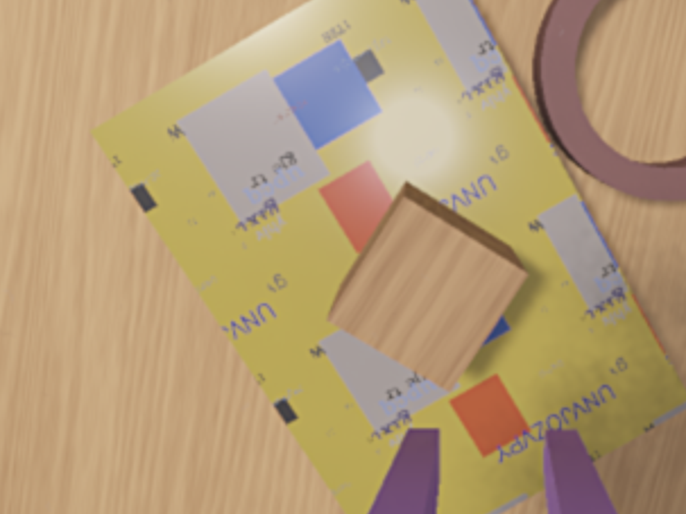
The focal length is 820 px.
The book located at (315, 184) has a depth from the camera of 29.7 centimetres.
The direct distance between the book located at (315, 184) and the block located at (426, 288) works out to 6.6 centimetres.
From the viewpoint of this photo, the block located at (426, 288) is 25.4 centimetres away.
